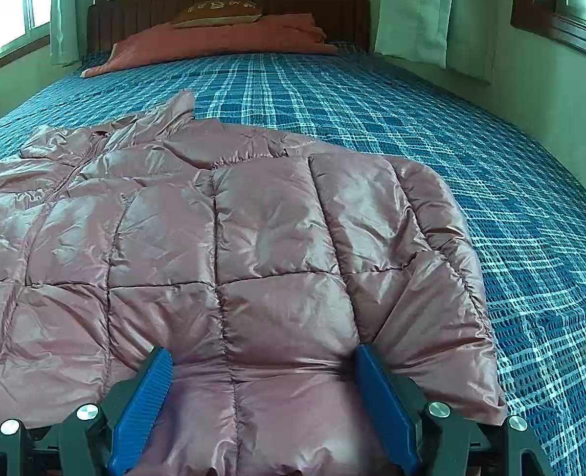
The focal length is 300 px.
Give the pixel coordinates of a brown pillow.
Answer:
(215, 11)

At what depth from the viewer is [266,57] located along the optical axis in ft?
2.927

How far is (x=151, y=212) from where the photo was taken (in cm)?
16.7

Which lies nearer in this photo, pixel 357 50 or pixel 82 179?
pixel 82 179

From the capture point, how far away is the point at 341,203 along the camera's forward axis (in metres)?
0.172

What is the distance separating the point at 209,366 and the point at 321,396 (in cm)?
4.7

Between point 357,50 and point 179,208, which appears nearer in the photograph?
point 179,208

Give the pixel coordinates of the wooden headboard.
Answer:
(308, 0)

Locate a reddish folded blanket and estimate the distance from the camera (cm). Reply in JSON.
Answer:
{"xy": [221, 41], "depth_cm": 103.0}

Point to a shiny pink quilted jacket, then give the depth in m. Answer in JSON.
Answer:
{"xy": [171, 239], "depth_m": 0.151}

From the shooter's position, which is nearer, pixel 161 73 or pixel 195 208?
pixel 195 208

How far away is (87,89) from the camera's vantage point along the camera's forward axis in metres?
0.687

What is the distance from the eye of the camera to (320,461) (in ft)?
0.256

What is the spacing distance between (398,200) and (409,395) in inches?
4.99

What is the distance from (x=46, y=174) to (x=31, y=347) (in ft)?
0.668

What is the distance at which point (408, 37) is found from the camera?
56.1 centimetres

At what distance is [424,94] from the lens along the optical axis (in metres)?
0.649

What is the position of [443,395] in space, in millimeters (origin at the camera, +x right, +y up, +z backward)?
(58, -56, -92)

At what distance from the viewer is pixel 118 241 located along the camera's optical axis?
0.149m

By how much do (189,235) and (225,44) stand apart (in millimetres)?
1201

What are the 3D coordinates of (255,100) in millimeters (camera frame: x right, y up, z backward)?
(-53, 217, -435)
